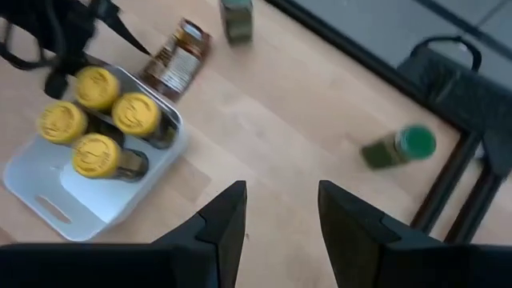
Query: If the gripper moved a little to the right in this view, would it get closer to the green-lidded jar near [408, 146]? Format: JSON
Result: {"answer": "yes"}
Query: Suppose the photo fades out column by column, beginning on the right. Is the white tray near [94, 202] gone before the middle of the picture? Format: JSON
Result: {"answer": "no"}
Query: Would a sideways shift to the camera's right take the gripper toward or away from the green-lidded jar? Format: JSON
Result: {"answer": "toward"}
